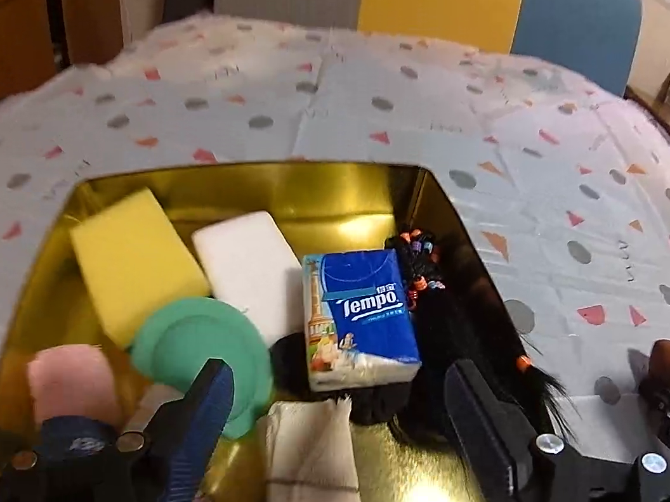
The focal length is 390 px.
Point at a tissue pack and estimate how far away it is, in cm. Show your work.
Location: (360, 318)
Edges: (305, 325), (411, 315)
Apparent size = sqrt((411 - 305)**2 + (325 - 315)**2) = 106 px
Real size ~ 5.3 cm
Distance from the camera = focal length * real size / apparent size = 390 * 5.3 / 106 = 19.5 cm
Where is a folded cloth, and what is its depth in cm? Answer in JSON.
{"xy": [316, 489], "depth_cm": 15.3}
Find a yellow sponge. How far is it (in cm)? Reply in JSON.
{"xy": [132, 261], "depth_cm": 21.9}
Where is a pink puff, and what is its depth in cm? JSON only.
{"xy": [72, 388], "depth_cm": 15.9}
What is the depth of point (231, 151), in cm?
36.8
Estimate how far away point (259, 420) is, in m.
0.18
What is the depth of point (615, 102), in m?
0.58
